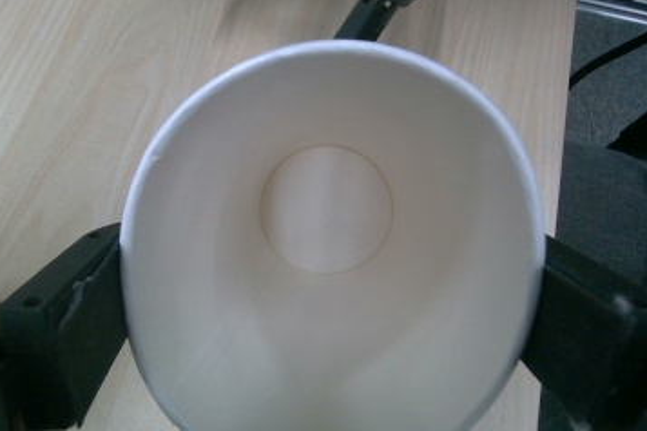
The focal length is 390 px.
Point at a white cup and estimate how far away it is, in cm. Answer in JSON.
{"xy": [328, 241], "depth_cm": 14.4}
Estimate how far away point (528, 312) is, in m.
0.074
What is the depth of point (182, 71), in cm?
22.6
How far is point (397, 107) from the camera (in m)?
0.088
